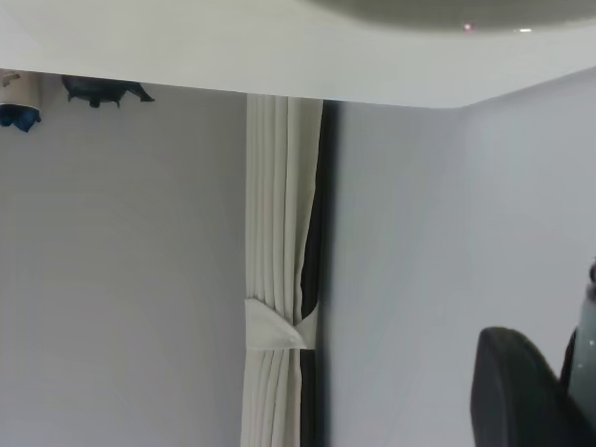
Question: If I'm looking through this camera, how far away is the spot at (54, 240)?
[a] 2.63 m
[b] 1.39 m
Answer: b

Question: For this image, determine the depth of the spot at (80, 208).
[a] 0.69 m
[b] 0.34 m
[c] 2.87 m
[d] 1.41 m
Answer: d

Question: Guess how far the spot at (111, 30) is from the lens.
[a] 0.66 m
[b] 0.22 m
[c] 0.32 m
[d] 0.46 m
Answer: d

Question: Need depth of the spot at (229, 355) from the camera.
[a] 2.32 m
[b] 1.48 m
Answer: b

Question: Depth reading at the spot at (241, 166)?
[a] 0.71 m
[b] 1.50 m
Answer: b

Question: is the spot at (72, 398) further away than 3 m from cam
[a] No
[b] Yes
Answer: a

